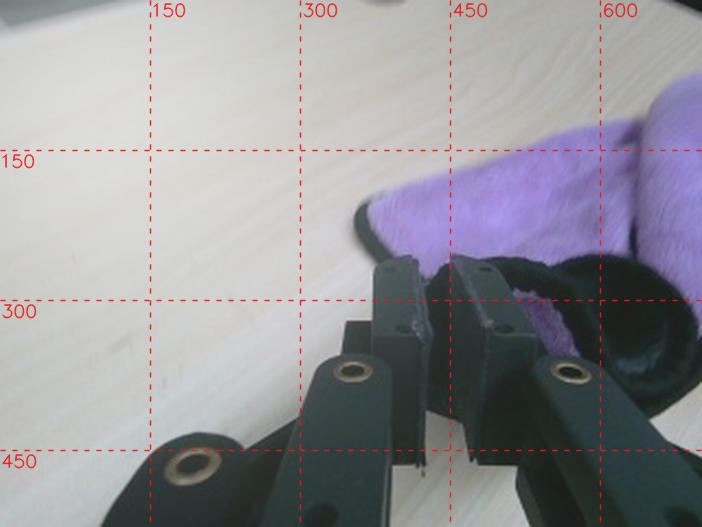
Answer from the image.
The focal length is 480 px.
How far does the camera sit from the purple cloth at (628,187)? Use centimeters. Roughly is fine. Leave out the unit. 24
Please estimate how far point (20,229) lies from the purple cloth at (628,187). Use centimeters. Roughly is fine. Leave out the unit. 30
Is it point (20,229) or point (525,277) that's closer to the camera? point (525,277)
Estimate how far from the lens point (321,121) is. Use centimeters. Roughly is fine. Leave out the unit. 30
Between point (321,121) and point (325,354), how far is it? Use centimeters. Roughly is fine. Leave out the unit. 16
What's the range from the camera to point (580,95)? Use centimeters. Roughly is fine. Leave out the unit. 34
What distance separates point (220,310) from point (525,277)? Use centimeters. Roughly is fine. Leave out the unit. 13
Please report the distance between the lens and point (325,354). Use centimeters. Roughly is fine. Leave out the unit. 20
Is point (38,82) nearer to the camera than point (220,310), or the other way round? point (220,310)
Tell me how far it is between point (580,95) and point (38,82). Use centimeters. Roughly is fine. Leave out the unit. 36
